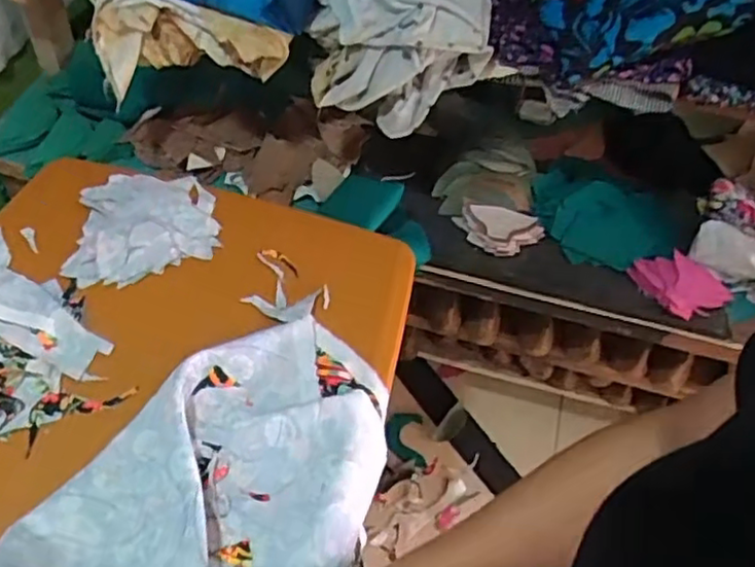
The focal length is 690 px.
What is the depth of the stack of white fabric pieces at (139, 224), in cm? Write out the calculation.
Edges: (77, 242), (220, 242)
Actual span ≈ 16.0 cm
Apparent span = 220 - 77 = 143 px
Depth = focal length · actual span / apparent span = 690 · 16.0 / 143 = 77.2 cm
